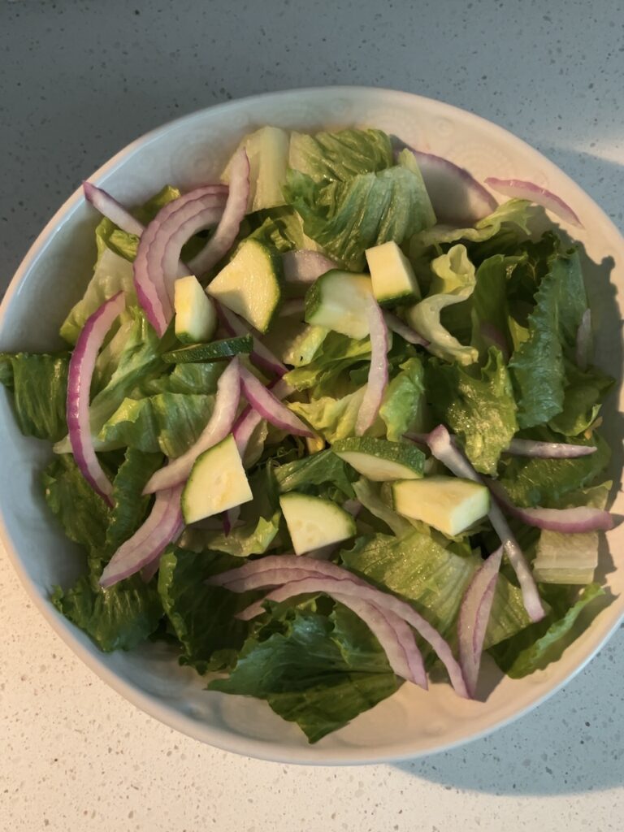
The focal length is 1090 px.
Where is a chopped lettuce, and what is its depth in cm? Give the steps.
Position in the image: (313, 669)
Edge pixels: (210, 682), (396, 678)
Size in the image = √((396 - 210)² + (682 - 678)²) = 186 px
Real size ≈ 6.1 cm
Depth = focal length × real size / size in the image = 1090 × 6.1 / 186 = 35.7 cm
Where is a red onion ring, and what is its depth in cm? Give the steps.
Position in the image: (83, 392)
Edge pixels: (92, 487), (106, 301)
Size in the image = √((106 - 92)² + (487 - 301)²) = 187 px
Real size ≈ 6.2 cm
Depth = focal length × real size / size in the image = 1090 × 6.2 / 187 = 36.1 cm
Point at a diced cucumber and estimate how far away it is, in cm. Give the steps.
Position in the image: (442, 501)
Edge pixels: (392, 496), (489, 507)
Size in the image = √((489 - 392)² + (507 - 496)²) = 98 px
Real size ≈ 3.1 cm
Depth = focal length × real size / size in the image = 1090 × 3.1 / 98 = 34.5 cm
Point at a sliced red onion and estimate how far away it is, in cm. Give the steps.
Position in the image: (331, 585)
Edge pixels: (215, 575), (460, 669)
Size in the image = √((460 - 215)² + (669 - 575)²) = 262 px
Real size ≈ 8.5 cm
Depth = focal length × real size / size in the image = 1090 × 8.5 / 262 = 35.4 cm
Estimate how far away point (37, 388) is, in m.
0.361
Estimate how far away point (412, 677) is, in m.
0.349
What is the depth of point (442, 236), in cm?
36.2
